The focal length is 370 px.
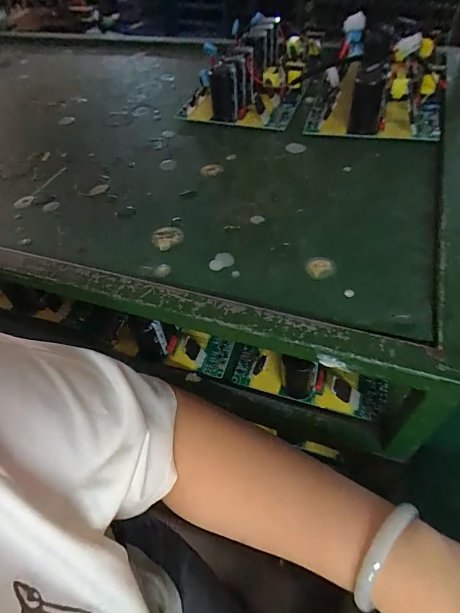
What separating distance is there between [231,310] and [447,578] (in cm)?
18.7

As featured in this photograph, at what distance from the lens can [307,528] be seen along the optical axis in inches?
9.14

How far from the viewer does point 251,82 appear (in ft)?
1.571

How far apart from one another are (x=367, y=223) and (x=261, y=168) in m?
0.132

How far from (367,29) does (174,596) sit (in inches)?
27.04

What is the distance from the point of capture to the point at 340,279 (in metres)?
0.276

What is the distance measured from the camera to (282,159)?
1.298 feet

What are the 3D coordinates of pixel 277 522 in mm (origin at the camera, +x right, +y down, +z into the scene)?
(31, 140, 243)

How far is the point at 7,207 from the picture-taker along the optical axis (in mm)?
358

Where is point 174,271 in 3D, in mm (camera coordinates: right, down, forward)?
(-43, -27, 288)

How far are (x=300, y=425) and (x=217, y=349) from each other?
11.0 cm

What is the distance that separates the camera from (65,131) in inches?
19.17

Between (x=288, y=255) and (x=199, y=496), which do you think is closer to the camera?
(x=199, y=496)

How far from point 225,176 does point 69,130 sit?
0.830 ft

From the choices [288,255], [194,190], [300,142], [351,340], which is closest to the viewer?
[351,340]

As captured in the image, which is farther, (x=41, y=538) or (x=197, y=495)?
(x=197, y=495)

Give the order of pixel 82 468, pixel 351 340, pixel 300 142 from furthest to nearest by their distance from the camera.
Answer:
1. pixel 300 142
2. pixel 351 340
3. pixel 82 468

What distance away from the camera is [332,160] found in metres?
0.384

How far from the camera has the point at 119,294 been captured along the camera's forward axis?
0.266 metres

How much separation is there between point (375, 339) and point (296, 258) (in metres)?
0.096

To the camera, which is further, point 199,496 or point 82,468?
point 199,496

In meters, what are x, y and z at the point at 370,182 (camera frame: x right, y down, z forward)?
(0.134, -0.119, 0.359)

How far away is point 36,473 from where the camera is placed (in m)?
0.188
